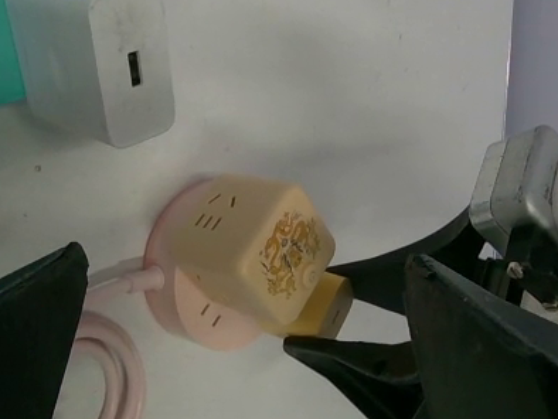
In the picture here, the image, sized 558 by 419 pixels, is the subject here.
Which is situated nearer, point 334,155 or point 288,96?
point 288,96

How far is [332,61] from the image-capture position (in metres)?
0.419

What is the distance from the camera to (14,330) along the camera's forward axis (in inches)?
4.18

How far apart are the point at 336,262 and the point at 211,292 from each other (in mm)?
183

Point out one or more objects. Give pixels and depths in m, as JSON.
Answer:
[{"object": "white charger block", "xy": [91, 60], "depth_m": 0.181}]

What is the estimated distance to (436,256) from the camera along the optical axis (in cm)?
26.7

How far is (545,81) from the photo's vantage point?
741 millimetres

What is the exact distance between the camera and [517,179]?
183 mm

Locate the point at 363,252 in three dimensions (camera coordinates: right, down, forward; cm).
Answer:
(7.4, 3.8, 49.1)

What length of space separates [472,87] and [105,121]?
52.1 centimetres

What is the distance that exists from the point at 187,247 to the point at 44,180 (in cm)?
7.6

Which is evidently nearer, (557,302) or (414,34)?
(557,302)

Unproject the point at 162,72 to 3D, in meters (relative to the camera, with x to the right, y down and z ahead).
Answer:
(-0.043, -0.051, 0.204)

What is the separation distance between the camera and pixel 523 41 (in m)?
0.752

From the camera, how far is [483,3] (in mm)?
613

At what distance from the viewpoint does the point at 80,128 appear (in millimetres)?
205

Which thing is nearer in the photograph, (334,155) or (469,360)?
(469,360)

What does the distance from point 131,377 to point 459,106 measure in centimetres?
45.3
